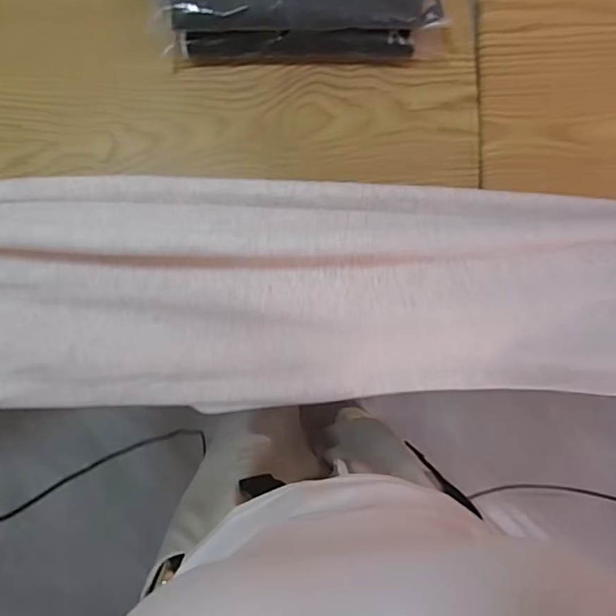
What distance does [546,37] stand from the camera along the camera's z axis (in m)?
0.639

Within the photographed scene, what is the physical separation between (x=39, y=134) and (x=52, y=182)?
23.0 cm

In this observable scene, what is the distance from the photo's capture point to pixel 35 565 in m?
1.302

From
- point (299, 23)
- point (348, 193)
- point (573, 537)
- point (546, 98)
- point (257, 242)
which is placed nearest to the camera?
point (257, 242)

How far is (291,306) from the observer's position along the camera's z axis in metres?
0.484

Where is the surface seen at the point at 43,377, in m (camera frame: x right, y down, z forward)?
(-0.226, 0.060, 0.443)

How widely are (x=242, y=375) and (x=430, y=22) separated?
16.52 inches

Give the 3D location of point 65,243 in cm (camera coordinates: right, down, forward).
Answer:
(-17.9, -4.7, 38.8)

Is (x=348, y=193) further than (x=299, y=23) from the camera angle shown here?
No

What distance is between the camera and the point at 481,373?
0.556 m

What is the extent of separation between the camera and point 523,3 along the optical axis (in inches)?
24.85

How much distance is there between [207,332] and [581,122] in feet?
1.674

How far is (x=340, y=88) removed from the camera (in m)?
0.620

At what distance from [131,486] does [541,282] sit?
1067mm

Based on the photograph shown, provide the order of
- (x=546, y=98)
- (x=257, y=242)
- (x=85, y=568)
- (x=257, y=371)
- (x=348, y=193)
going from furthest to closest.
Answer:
(x=85, y=568)
(x=546, y=98)
(x=257, y=371)
(x=348, y=193)
(x=257, y=242)

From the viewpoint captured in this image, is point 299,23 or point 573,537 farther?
point 573,537

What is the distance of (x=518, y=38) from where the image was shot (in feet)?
2.096

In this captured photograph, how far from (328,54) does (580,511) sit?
1.427m

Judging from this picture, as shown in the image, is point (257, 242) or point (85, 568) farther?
point (85, 568)

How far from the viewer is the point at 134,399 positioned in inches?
19.48

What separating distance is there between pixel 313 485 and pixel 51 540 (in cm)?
113.7

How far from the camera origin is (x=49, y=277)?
1.390ft

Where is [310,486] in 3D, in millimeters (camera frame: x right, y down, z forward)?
(0, 155, 461)
